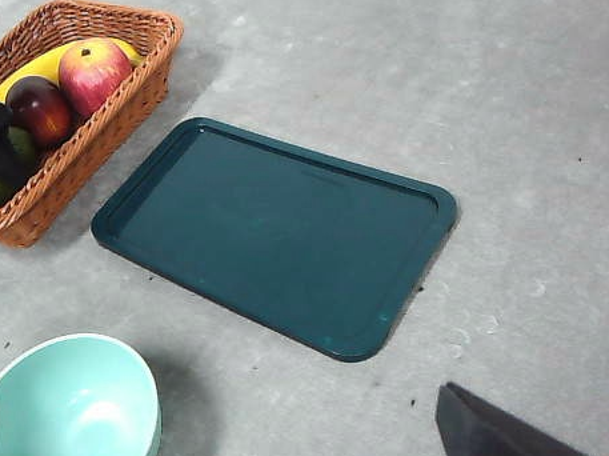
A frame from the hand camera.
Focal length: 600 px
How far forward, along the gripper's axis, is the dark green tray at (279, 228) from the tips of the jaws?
34.8 cm
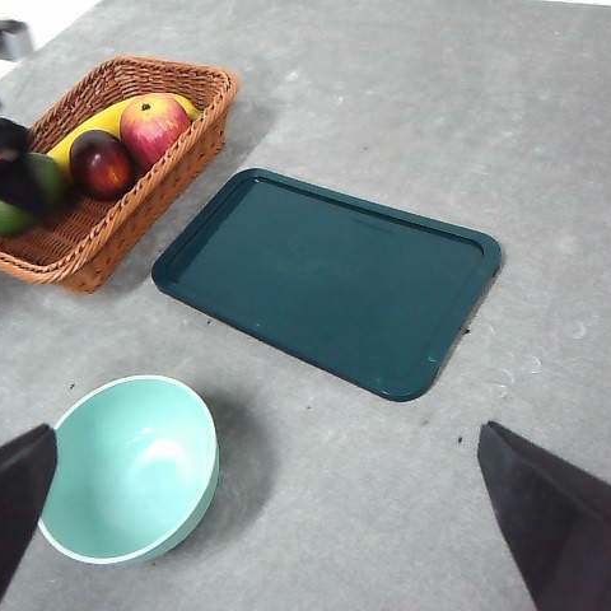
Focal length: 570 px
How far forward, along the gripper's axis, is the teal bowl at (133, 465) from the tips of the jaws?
23.3 cm
